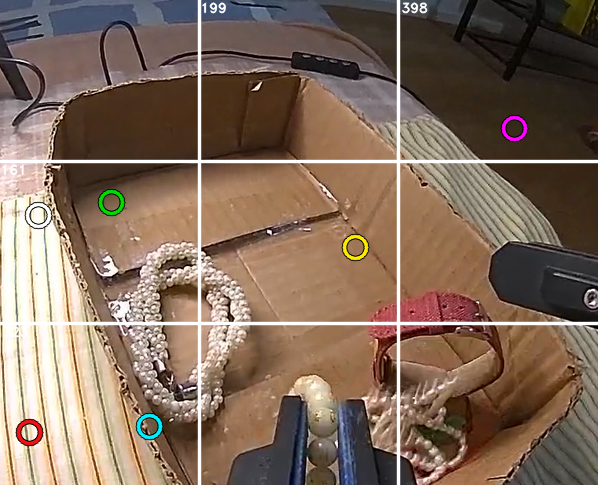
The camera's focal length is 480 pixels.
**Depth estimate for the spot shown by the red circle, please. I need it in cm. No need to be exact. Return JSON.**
{"result_cm": 17}

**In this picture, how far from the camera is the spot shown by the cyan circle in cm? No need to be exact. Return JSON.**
{"result_cm": 13}

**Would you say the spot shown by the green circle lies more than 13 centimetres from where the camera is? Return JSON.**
{"result": true}

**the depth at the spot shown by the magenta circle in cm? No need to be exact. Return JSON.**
{"result_cm": 132}

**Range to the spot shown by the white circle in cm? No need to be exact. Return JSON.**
{"result_cm": 26}

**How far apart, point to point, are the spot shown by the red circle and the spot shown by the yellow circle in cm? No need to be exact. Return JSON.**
{"result_cm": 20}

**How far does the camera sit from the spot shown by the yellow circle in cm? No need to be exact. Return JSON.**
{"result_cm": 29}

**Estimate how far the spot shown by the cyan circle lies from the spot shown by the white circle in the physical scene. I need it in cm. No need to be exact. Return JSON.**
{"result_cm": 18}

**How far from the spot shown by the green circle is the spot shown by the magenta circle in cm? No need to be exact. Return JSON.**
{"result_cm": 133}

